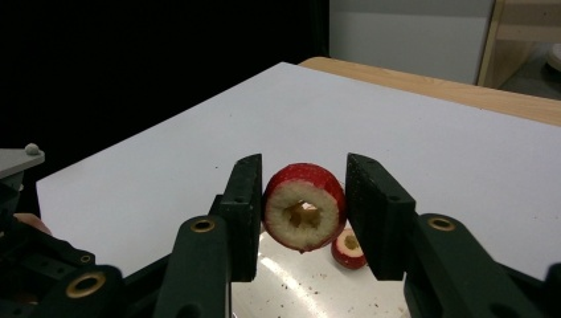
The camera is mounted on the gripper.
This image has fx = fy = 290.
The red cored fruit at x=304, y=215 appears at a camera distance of 8.6 centimetres.
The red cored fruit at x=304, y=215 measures 2.3 centimetres across.
